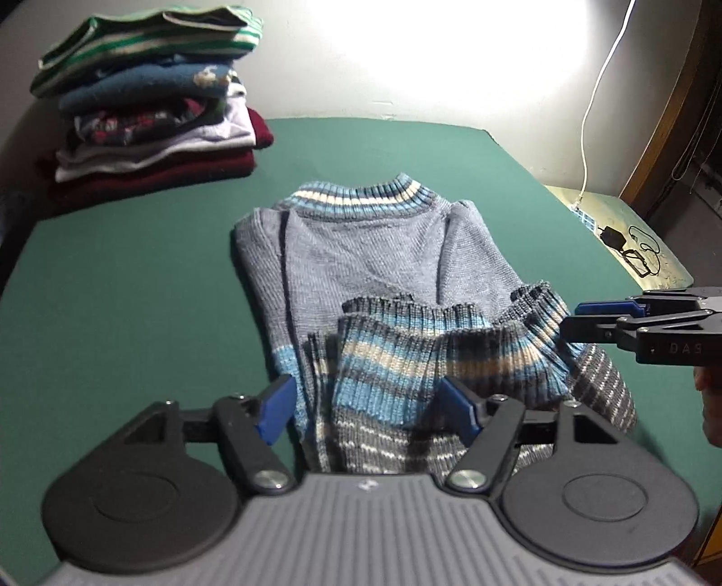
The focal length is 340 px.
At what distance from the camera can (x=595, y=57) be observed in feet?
1.85

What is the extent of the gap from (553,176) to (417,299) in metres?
0.90

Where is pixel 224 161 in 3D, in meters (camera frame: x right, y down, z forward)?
(-0.167, -0.160, 0.332)

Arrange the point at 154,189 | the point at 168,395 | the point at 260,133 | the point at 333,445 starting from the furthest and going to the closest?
1. the point at 260,133
2. the point at 154,189
3. the point at 168,395
4. the point at 333,445

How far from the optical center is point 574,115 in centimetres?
71.5

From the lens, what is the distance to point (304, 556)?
39mm

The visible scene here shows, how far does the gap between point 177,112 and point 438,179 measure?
0.34 meters

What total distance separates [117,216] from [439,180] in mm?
405

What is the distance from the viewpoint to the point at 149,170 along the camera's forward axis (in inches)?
11.59

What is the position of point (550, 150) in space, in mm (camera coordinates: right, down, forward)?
(509, -433, 794)

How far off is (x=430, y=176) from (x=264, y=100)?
1.021 feet

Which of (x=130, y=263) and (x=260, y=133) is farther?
(x=260, y=133)

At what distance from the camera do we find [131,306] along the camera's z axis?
0.704ft

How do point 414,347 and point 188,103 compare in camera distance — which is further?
point 188,103

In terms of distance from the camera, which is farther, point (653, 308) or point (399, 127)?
point (399, 127)

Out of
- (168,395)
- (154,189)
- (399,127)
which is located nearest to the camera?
(168,395)

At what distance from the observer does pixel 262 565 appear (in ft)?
0.12

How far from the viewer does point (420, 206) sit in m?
0.35

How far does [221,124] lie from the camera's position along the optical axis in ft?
1.03

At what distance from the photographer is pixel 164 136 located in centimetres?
28.3

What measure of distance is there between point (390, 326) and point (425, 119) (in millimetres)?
596

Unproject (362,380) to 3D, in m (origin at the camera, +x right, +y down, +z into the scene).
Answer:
(-0.005, 0.040, 0.170)

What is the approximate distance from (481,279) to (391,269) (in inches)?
3.06
